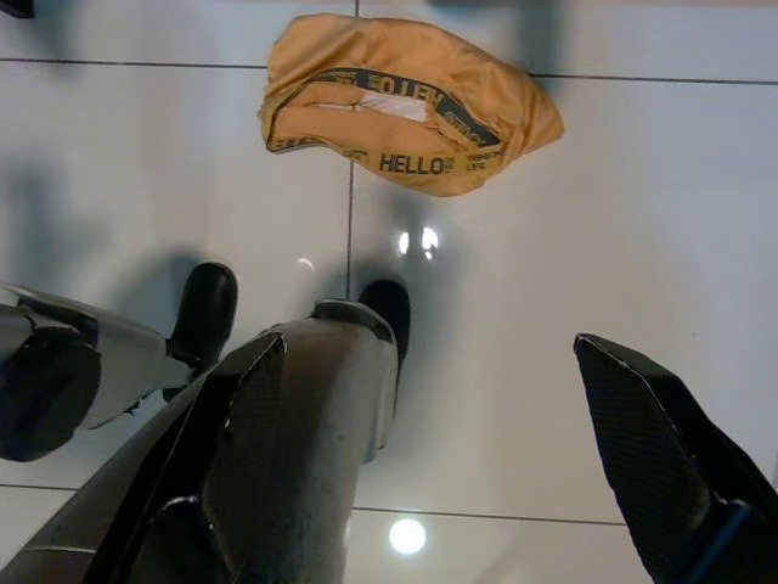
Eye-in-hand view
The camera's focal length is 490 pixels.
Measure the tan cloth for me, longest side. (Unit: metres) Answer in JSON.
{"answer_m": 0.351}

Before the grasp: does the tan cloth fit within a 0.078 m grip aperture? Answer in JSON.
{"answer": false}

